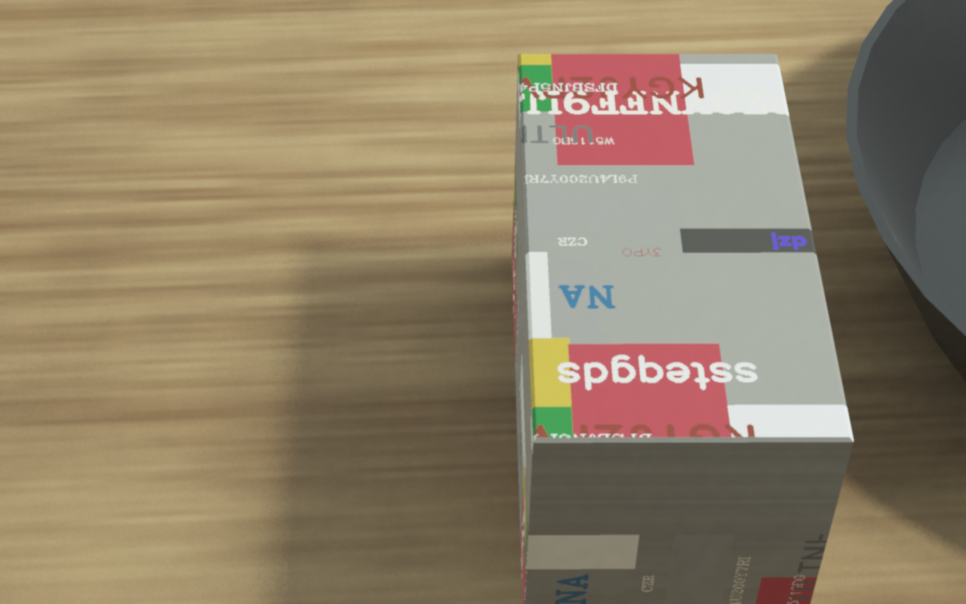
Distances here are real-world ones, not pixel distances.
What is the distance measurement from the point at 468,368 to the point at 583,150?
0.082m

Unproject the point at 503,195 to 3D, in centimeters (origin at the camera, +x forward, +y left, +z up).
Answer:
(52.7, -0.6, 3.2)

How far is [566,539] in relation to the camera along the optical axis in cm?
39.2

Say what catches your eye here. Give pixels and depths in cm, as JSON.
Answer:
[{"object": "box", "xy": [669, 336], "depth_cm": 38.6}]

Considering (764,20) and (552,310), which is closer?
(552,310)

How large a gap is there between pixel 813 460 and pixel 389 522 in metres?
0.122

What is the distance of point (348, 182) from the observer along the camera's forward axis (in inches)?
20.89

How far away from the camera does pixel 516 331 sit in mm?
467

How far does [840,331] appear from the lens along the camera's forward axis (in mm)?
491

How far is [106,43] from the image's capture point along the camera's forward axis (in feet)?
1.887

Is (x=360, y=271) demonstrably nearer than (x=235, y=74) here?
Yes

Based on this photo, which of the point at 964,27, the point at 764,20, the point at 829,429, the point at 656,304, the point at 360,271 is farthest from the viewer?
the point at 764,20

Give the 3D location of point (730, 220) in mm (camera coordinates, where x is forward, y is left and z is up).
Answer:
(411, -59, 19)

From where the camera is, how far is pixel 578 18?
1.925 ft

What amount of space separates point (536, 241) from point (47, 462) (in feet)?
0.486

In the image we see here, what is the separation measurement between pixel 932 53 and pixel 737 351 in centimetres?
19.2

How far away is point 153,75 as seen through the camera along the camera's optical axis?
0.564 meters

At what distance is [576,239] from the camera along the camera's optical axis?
0.406 m
